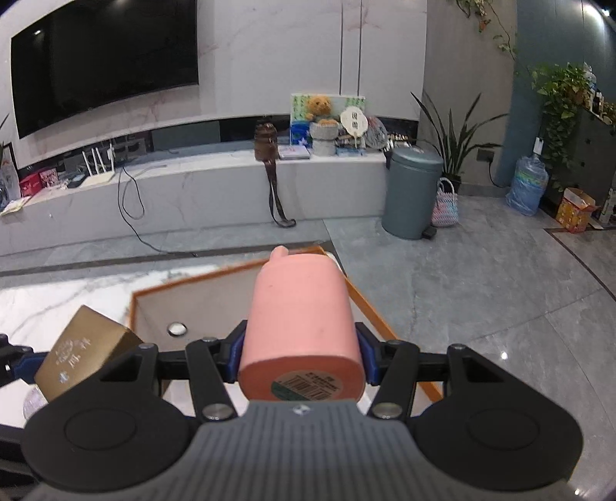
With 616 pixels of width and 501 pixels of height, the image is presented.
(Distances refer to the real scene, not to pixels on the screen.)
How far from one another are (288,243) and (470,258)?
844mm

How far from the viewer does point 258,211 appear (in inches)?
53.20

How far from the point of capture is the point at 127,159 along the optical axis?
126.3cm

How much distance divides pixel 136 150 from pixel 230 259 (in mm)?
830

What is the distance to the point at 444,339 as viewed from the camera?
82.8 centimetres

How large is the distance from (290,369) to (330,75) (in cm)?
150.4

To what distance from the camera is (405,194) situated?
119.1cm

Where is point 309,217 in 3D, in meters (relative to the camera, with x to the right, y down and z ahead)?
(0.027, -0.211, 1.417)

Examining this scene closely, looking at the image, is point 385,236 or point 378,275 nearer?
point 378,275

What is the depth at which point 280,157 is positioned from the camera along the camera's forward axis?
4.171 ft

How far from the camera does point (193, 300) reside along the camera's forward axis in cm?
28.8

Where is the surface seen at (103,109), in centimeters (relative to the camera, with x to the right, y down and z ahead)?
(-106.8, -80.3, 110.3)

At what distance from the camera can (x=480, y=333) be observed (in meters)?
0.84

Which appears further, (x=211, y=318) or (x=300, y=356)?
(x=211, y=318)

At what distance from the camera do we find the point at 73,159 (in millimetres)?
1195

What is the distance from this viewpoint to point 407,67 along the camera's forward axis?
1.23 m

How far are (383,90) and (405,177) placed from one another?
0.58 metres

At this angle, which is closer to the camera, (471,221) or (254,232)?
(254,232)

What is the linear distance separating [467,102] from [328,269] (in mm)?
1866

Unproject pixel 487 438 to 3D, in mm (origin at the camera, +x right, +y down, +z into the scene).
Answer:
(41, 40, 46)

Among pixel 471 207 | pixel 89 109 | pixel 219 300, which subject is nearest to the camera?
pixel 219 300

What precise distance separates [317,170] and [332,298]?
1.24 meters

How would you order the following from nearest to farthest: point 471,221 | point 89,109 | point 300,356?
point 300,356 → point 89,109 → point 471,221
